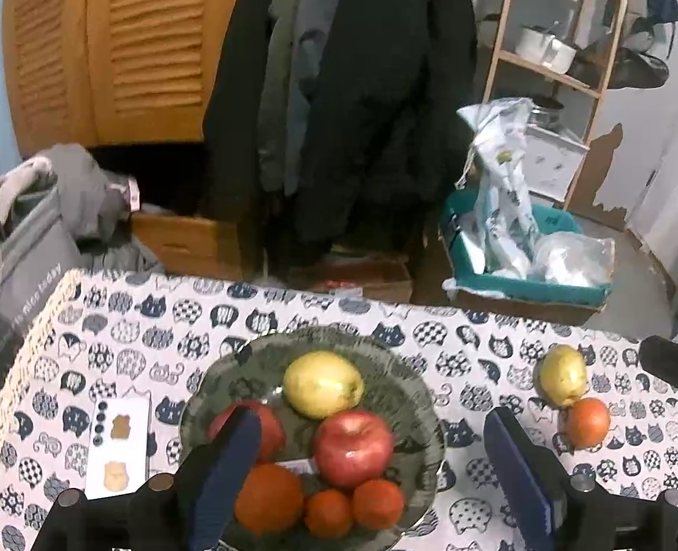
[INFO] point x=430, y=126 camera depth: 58.0 centimeters
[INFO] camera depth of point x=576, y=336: 43.4 centimeters
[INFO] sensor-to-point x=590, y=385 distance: 39.4 centimeters
